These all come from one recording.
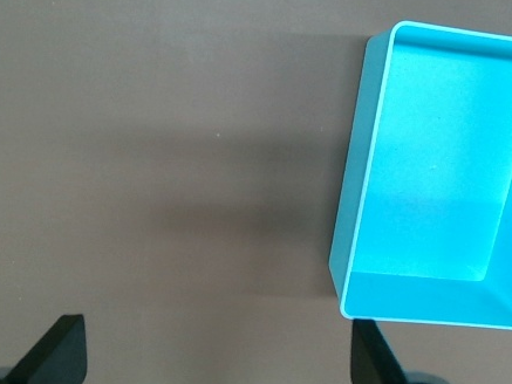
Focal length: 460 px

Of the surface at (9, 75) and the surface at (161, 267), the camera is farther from the surface at (161, 267).
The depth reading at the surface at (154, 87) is 52.1 cm.
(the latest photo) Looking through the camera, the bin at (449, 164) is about 57.1 cm away.
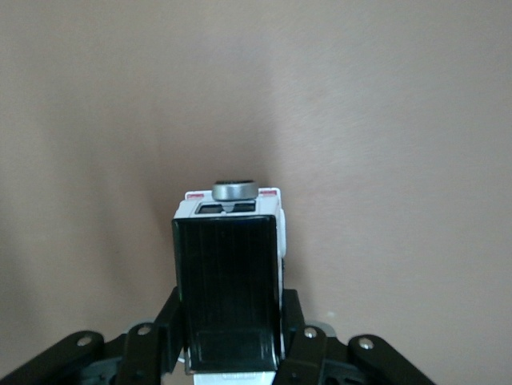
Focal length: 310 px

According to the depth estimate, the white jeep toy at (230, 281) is 12.6 cm from the camera.
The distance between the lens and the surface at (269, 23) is 16.8 cm.
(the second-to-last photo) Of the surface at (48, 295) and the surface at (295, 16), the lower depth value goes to the surface at (295, 16).
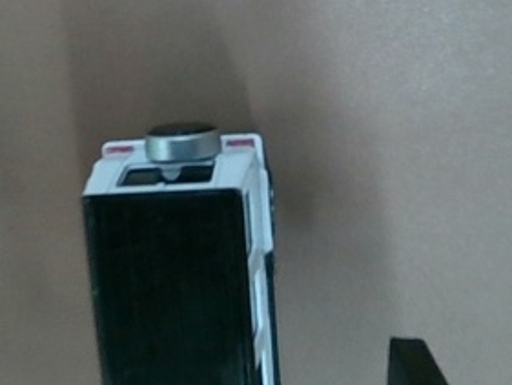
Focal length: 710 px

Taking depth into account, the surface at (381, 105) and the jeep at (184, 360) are 9.8 cm apart.
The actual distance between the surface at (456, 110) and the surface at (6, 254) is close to 15.5 cm.
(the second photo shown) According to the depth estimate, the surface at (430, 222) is 18.2 cm from the camera.
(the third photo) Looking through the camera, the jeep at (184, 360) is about 17.5 cm away.
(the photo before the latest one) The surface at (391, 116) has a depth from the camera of 17.5 cm.
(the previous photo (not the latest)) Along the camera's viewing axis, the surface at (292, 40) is 16.9 cm out.
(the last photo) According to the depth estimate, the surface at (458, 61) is 21.4 cm from the camera.
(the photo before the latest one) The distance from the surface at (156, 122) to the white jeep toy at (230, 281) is 10.1 cm.
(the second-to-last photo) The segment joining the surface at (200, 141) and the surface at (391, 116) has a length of 10.9 cm.
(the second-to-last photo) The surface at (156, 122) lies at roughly 17.5 cm from the camera.
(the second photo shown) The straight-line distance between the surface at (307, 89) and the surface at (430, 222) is 10.6 cm.
